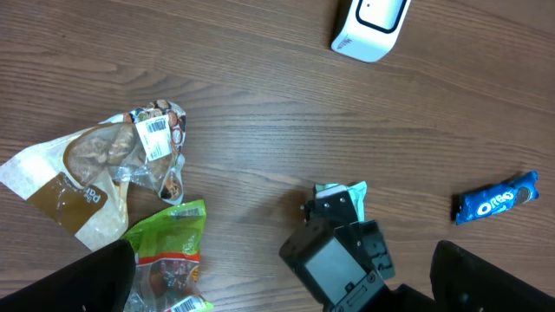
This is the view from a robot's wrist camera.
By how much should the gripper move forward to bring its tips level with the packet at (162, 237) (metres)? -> 0.214 metres
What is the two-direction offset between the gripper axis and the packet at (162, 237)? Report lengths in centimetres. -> Left by 15.3 centimetres; down by 18.7 centimetres
